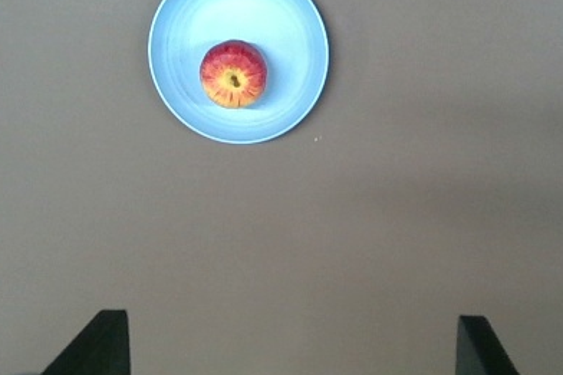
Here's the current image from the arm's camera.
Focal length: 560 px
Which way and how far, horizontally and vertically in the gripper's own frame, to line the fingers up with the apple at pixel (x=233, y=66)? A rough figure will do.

left by 89 mm and up by 98 mm

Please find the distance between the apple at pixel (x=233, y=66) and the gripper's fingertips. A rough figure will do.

441 mm

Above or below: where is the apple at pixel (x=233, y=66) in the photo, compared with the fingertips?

above

